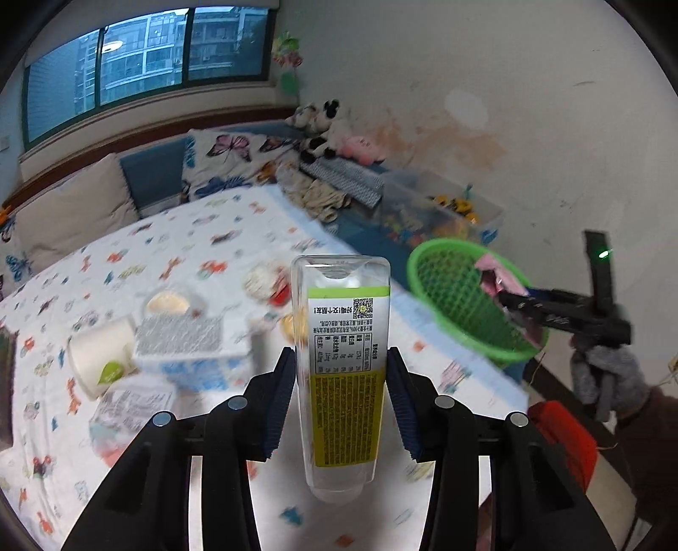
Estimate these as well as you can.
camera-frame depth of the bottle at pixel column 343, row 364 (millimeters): 109
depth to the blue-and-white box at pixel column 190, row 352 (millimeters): 178
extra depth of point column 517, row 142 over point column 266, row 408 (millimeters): 603
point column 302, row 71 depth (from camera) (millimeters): 1289
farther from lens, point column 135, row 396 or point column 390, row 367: point column 135, row 396
